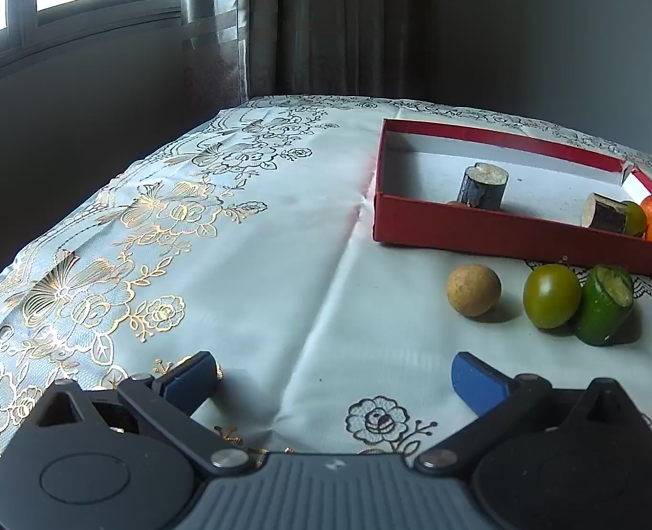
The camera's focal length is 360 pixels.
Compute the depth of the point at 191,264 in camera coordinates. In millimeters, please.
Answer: roughly 216 mm
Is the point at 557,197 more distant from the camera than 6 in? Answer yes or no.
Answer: yes
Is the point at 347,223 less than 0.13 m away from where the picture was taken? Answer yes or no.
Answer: no
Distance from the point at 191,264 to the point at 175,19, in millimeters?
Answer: roughly 720 mm
